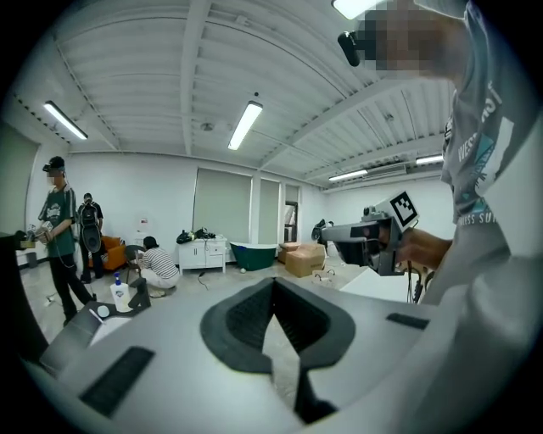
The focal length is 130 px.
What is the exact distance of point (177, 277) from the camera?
164.3cm

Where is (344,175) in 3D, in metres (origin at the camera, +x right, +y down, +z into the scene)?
(2.007, -1.218, 3.245)

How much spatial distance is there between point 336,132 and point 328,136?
0.182 metres

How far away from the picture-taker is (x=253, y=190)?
3.632 metres

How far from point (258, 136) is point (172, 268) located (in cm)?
280.9

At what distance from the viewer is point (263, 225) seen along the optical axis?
3.877m

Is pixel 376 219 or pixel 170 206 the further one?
pixel 170 206

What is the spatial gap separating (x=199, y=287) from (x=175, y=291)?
418 millimetres

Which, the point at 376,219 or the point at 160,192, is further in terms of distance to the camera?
the point at 160,192

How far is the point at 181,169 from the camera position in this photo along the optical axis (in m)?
2.651

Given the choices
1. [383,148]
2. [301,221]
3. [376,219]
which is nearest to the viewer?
[376,219]

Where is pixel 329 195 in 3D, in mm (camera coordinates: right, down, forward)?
(2425, -974, 5166)

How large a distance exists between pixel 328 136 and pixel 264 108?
1340mm

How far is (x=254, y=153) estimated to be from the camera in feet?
9.692

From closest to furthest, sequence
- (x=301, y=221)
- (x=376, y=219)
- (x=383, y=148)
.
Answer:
(x=376, y=219)
(x=383, y=148)
(x=301, y=221)

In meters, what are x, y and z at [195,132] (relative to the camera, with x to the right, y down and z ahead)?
(-1.498, -1.667, 2.001)

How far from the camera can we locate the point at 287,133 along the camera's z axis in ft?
7.123

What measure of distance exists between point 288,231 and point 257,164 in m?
2.567

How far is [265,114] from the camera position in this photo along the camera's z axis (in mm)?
1676

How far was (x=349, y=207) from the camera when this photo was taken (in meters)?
4.418

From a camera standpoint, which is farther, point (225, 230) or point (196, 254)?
point (225, 230)

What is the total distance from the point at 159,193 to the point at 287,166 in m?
3.463

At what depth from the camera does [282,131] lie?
6.975 ft
